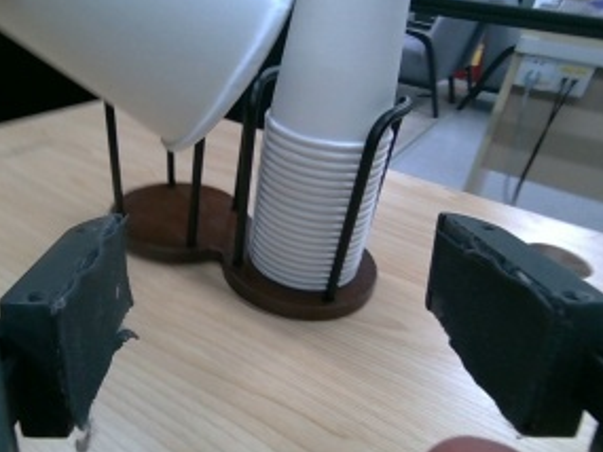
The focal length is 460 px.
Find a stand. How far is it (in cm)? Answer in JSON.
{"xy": [185, 224], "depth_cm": 34.4}
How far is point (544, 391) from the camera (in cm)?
6.8
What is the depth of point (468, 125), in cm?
304.8
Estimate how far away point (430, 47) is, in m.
3.031
